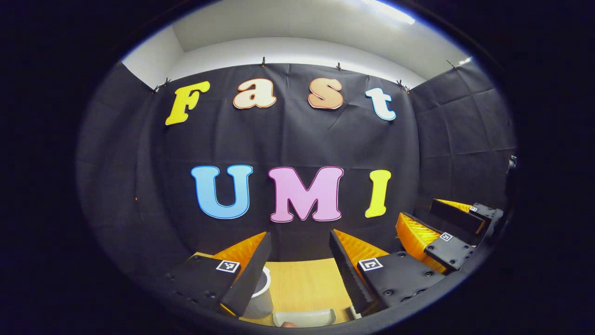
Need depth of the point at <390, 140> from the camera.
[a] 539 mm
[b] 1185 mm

a

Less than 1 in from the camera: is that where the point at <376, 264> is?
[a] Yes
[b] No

b

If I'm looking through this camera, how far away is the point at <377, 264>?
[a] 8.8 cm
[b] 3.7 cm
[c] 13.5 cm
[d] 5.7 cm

d

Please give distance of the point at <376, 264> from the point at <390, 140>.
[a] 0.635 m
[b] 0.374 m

a

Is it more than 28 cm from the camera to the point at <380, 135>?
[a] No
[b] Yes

b

